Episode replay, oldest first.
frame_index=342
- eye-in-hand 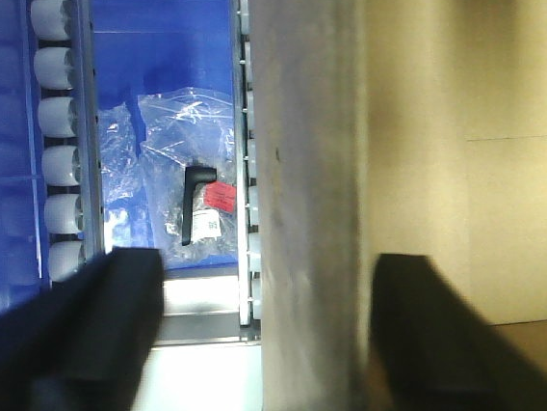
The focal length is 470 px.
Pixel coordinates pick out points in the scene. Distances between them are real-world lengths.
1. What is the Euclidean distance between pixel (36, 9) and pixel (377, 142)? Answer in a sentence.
Between pixel (36, 9) and pixel (377, 142), the distance is 26.9 cm.
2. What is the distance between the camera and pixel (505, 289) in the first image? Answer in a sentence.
The range from the camera to pixel (505, 289) in the first image is 31.7 cm.
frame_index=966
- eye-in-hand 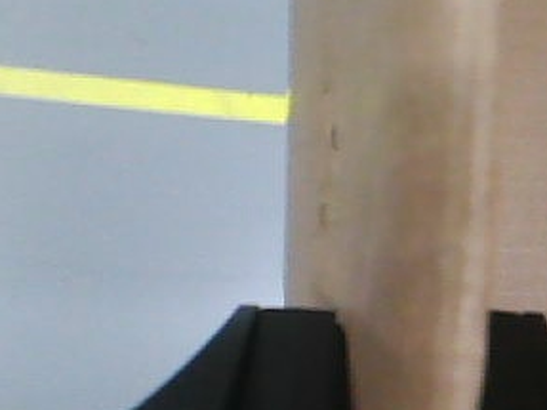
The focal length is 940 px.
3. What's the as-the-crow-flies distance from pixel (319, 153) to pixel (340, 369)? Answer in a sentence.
As the crow flies, pixel (319, 153) to pixel (340, 369) is 4.0 cm.
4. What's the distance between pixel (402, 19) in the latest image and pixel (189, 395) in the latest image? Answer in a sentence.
Pixel (402, 19) in the latest image and pixel (189, 395) in the latest image sit about 4.0 cm from each other.
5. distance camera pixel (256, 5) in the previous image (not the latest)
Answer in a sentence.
The scene depth at pixel (256, 5) in the previous image (not the latest) is 17.3 cm.
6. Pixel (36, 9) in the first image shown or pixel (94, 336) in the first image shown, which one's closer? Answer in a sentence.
Checking pixel (94, 336) in the first image shown against pixel (36, 9) in the first image shown, the one with less depth is pixel (94, 336) in the first image shown.
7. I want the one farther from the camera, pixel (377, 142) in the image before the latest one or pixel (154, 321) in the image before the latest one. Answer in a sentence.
Depth comparison of pixel (377, 142) in the image before the latest one and pixel (154, 321) in the image before the latest one: the farther is pixel (377, 142) in the image before the latest one.
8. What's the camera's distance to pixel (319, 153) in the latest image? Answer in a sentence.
The range from the camera to pixel (319, 153) in the latest image is 13.3 cm.
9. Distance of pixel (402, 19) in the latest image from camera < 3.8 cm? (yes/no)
No
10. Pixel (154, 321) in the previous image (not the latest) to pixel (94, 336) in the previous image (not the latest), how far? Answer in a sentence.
The segment joining pixel (154, 321) in the previous image (not the latest) and pixel (94, 336) in the previous image (not the latest) has a length of 2.5 cm.
